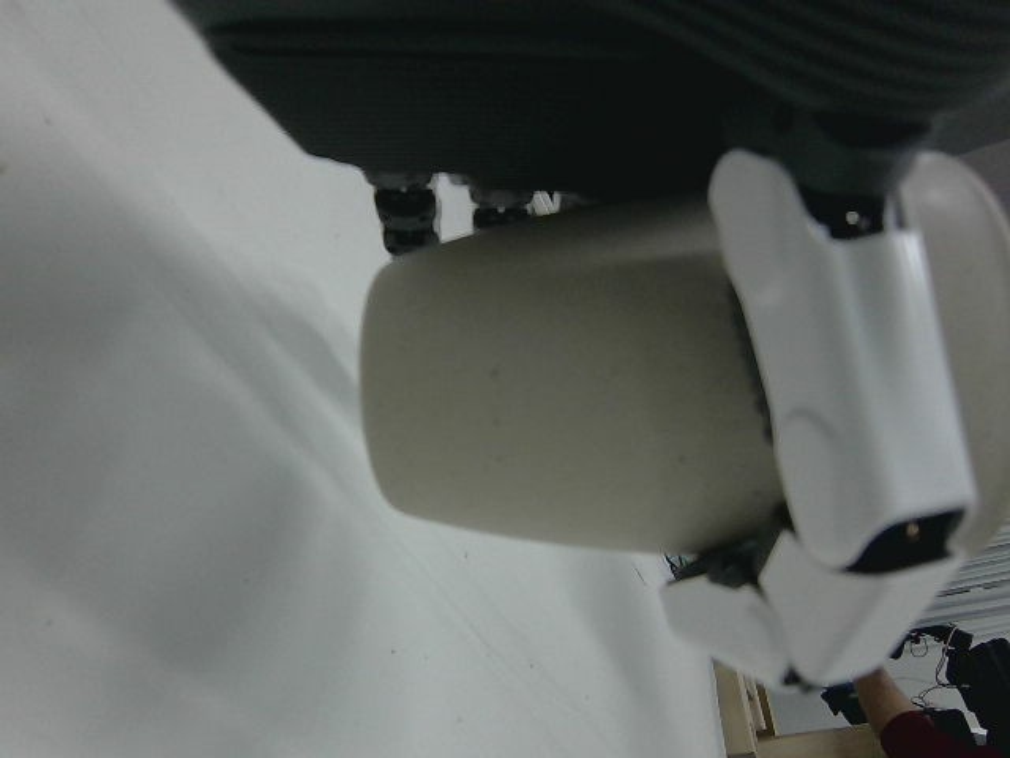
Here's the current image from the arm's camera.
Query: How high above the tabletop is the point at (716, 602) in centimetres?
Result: 14.2 cm.
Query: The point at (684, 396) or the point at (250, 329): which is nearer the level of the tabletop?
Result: The point at (250, 329).
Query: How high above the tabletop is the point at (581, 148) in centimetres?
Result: 14.2 cm.
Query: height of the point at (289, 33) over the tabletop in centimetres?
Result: 11.8 cm.
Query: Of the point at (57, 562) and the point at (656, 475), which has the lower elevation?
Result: The point at (57, 562).
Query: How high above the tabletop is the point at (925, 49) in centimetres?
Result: 17.5 cm.
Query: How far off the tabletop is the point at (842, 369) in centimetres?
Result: 16.3 cm.
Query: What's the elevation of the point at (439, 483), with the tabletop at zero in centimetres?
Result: 10.1 cm.
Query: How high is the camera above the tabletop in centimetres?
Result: 15.3 cm.
